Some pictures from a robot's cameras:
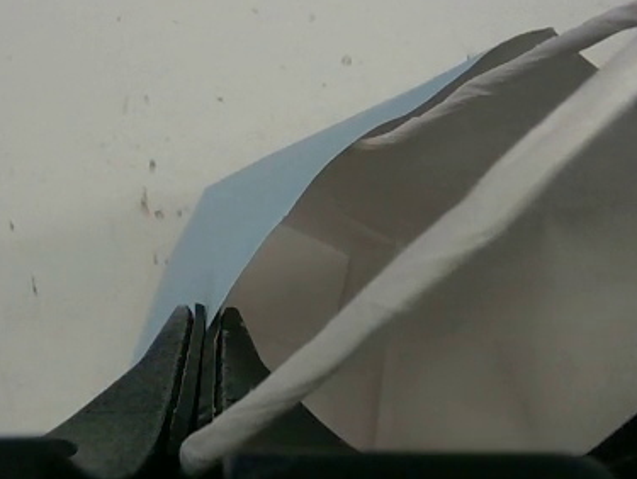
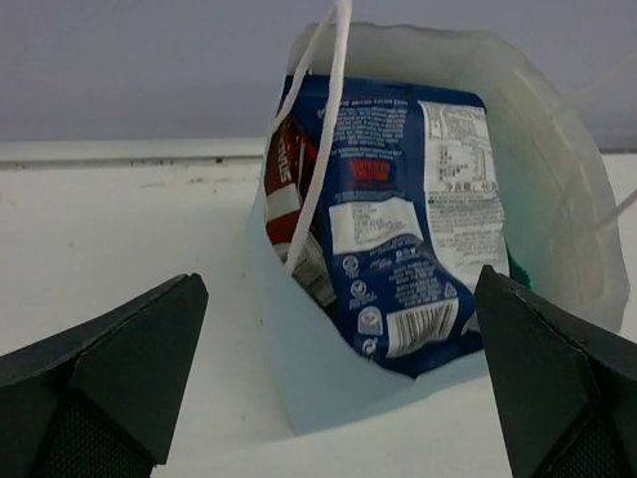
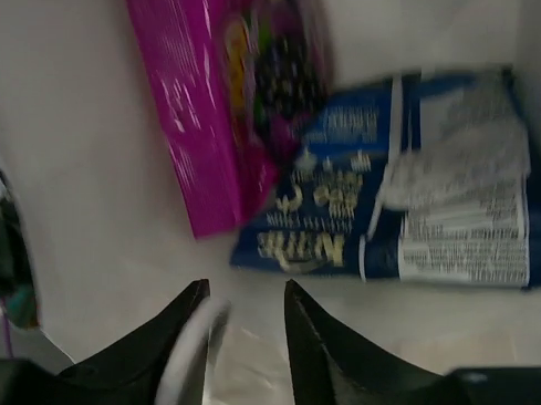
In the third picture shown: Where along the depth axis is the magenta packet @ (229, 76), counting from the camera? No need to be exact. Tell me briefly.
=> Looks like 21 centimeters.
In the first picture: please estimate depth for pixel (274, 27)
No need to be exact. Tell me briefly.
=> I'd estimate 51 centimeters.
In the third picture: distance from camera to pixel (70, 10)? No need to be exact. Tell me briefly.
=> I'd say 17 centimeters.
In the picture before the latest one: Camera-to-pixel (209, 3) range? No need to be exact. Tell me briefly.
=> 37 centimeters.
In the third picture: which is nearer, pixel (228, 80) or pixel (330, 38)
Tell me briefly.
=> Pixel (228, 80), by the look of it.
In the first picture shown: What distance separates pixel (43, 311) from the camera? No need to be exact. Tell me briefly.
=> 42 centimeters from the camera.
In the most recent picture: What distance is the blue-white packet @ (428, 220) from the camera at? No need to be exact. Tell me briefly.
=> The blue-white packet @ (428, 220) sits about 19 centimeters away.
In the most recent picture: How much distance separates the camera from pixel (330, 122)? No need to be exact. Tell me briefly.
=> About 28 centimeters from the camera.
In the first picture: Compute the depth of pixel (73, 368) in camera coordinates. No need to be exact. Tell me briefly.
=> Maybe 41 centimeters.
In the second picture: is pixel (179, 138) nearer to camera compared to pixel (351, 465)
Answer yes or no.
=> No.
